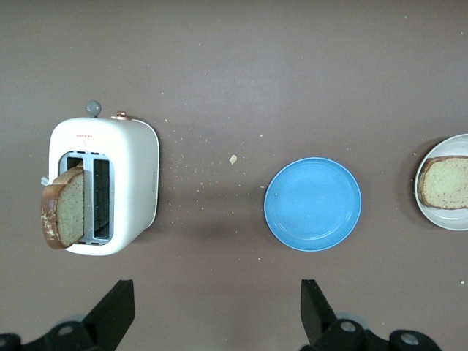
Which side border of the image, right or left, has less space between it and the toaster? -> left
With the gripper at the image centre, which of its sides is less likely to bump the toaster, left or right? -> right
